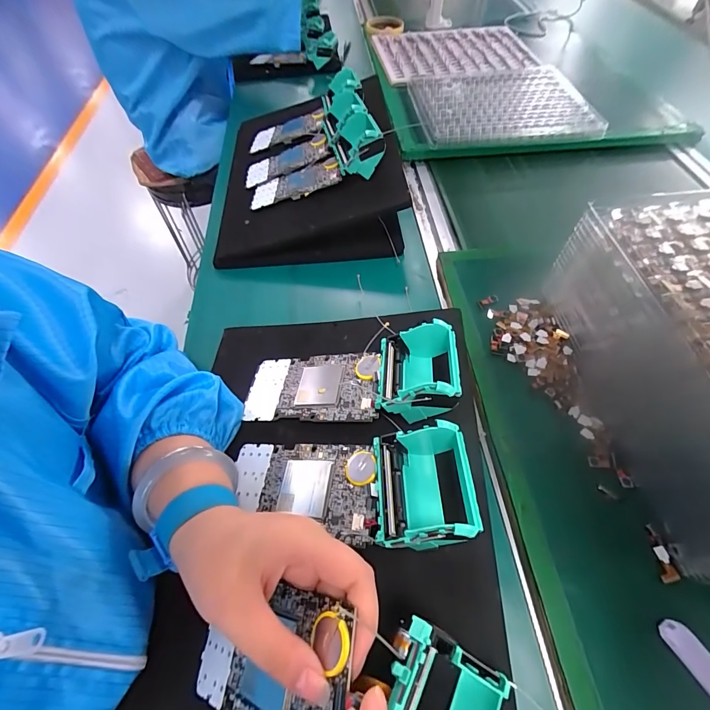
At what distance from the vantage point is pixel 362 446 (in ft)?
0.883

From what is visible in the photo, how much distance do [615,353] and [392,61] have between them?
2.615ft

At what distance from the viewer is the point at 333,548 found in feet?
0.608

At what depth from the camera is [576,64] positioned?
111.9 centimetres

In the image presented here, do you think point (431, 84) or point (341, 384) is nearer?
point (341, 384)

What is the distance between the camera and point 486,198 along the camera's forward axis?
55.3 centimetres

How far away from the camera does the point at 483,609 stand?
0.706 feet

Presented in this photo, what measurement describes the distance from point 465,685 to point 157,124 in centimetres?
113.1

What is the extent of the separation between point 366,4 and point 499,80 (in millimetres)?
669

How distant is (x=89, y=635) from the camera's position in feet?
0.686

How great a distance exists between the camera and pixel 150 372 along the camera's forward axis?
0.293m

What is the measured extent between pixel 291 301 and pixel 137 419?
26.3 centimetres

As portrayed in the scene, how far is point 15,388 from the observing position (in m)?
0.207

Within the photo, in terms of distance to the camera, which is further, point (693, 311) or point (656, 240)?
point (656, 240)

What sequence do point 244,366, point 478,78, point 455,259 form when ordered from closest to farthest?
point 244,366 → point 455,259 → point 478,78

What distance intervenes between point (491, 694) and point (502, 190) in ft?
1.926

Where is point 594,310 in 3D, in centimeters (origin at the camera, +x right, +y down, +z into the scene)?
(23.5, -4.4, 35.7)

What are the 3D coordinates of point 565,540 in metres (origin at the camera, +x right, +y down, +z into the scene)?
(0.161, 0.141, 0.278)

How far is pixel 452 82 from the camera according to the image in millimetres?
705

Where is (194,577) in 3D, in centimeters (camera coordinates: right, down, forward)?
(-8.7, 12.1, 19.7)

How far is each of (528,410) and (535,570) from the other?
129mm

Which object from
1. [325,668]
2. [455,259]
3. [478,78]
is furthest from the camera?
[478,78]

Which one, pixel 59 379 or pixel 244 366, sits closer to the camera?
pixel 59 379
